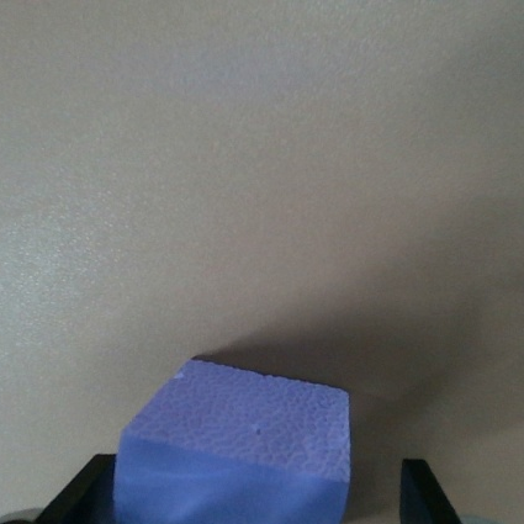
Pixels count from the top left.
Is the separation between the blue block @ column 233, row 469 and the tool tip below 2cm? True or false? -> False
